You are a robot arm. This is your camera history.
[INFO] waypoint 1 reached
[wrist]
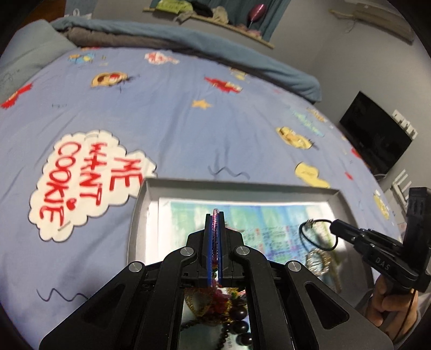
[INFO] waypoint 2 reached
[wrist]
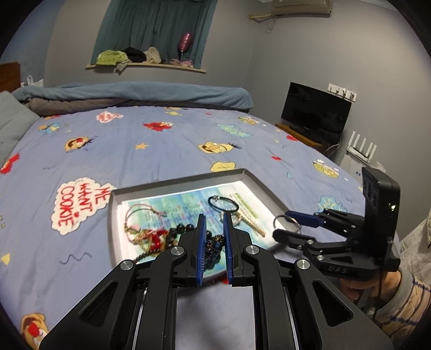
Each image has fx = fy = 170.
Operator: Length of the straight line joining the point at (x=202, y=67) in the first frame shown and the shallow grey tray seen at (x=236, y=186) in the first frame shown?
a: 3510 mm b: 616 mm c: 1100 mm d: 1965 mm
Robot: b: 616 mm
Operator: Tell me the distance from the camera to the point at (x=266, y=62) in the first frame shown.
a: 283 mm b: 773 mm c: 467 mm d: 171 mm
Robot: b: 773 mm
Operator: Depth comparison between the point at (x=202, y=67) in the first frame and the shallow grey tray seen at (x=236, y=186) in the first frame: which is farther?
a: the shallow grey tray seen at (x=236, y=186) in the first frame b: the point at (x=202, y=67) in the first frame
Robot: b: the point at (x=202, y=67) in the first frame
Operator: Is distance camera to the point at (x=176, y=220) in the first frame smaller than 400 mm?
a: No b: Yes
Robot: b: Yes
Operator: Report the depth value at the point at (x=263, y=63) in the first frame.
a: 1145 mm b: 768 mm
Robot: b: 768 mm
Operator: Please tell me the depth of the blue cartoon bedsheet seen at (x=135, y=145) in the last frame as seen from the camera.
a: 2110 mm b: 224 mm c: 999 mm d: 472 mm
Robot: d: 472 mm
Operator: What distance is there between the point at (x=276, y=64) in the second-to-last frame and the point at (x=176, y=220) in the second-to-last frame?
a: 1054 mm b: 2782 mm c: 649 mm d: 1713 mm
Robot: a: 1054 mm
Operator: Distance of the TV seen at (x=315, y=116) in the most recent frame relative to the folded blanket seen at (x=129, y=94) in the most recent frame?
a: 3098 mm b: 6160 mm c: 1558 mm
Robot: c: 1558 mm
